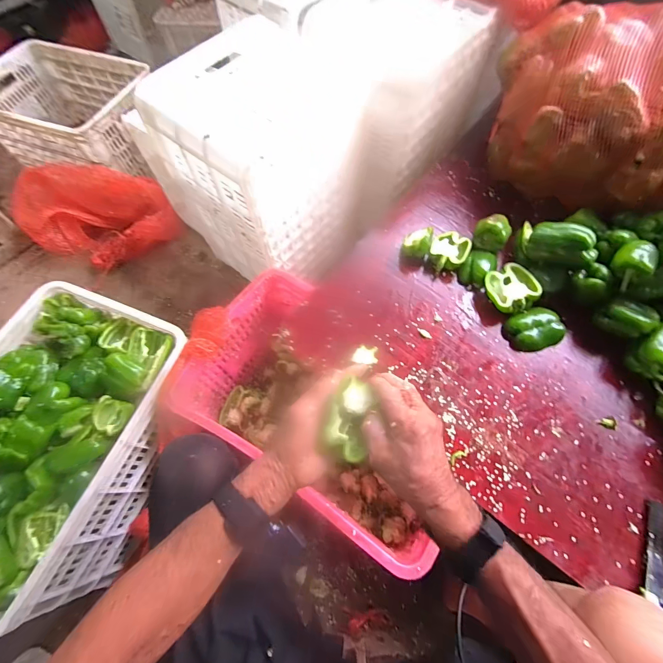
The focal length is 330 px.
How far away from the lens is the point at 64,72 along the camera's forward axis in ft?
3.838

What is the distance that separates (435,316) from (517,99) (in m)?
0.465

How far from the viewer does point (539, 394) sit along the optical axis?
1.902 ft

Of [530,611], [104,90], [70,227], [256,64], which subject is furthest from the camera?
[104,90]

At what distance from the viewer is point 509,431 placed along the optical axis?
556mm

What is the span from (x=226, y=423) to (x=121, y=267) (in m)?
0.638

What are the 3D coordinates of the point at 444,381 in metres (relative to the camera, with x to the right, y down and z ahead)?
(0.202, 0.088, 0.598)

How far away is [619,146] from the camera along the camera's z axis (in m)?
0.565

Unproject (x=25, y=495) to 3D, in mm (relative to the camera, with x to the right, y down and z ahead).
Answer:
(-495, 266, 542)

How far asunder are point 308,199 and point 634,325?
65.7 cm

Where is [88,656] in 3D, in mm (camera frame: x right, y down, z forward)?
(-194, 260, 268)

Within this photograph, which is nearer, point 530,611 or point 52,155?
point 530,611

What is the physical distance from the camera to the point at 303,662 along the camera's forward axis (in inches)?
15.77

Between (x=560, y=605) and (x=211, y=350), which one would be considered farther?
(x=211, y=350)

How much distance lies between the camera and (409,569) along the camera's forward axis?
19.42 inches

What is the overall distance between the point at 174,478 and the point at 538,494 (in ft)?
1.716

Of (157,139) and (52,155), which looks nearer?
(157,139)

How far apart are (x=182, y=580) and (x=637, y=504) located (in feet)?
2.089

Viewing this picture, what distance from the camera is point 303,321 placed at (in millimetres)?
657

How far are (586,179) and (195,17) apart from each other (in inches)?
52.12

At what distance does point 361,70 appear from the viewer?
0.653 m

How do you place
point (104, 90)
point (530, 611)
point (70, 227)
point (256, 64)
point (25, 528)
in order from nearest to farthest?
point (530, 611)
point (25, 528)
point (256, 64)
point (70, 227)
point (104, 90)

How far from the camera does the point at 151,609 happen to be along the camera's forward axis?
0.293 m
